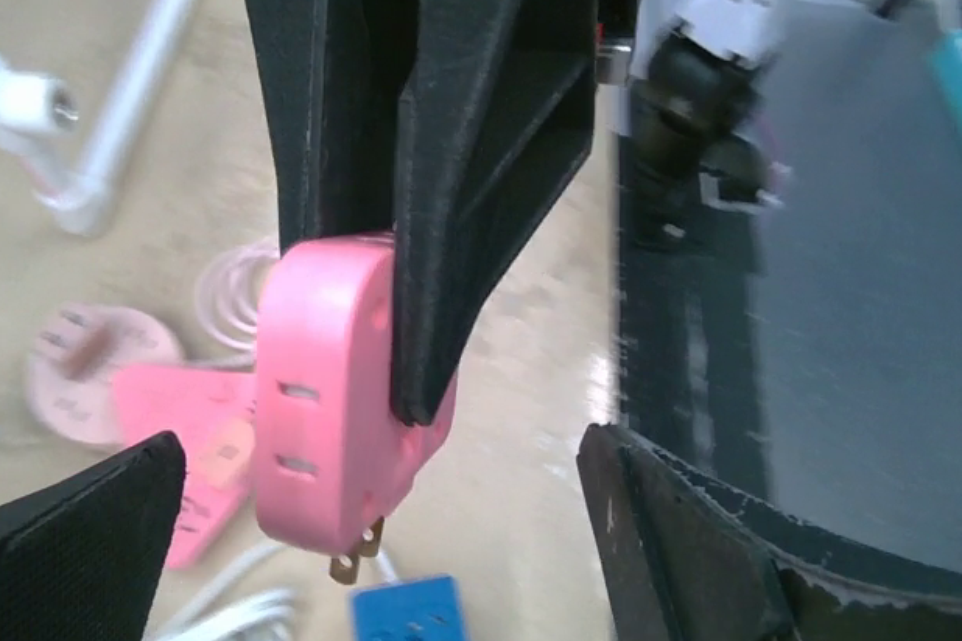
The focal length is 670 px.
The pink socket block at 338,455 is how far from the camera in centimetres? Roughly is fine. 10 cm
